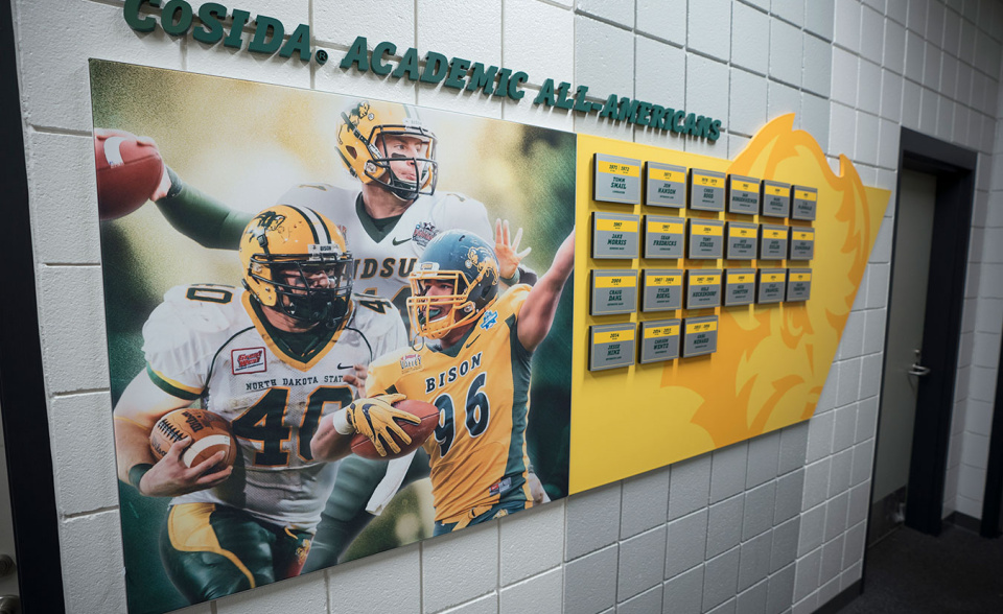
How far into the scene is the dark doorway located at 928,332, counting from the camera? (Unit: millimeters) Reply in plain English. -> In camera coordinates, the dark doorway located at 928,332 has a depth of 3300 mm.
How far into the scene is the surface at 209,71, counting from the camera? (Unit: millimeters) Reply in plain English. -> In camera coordinates, the surface at 209,71 has a depth of 1143 mm.
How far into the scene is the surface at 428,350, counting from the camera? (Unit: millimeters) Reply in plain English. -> In camera coordinates, the surface at 428,350 has a depth of 1414 mm.
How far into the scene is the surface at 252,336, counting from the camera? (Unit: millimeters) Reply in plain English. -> In camera coordinates, the surface at 252,336 has a depth of 1205 mm.
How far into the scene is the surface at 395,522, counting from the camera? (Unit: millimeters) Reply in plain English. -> In camera coordinates, the surface at 395,522 has a depth of 1404 mm.
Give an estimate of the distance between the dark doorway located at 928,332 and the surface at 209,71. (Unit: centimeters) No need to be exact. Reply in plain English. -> The dark doorway located at 928,332 and the surface at 209,71 sit about 374 cm from each other.
